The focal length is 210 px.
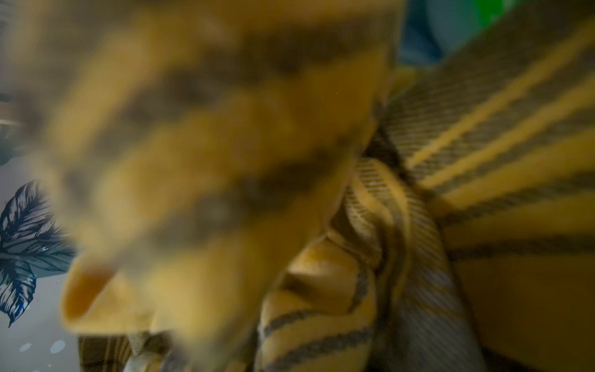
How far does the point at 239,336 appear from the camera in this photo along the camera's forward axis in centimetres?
6.4

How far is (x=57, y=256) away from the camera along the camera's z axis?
49.3 centimetres

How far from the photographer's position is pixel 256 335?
0.229 feet

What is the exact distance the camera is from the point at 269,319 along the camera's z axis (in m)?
0.066

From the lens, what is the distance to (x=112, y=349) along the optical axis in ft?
0.541

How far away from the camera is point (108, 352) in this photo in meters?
0.165

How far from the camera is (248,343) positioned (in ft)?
0.216

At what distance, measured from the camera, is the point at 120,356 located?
0.166m
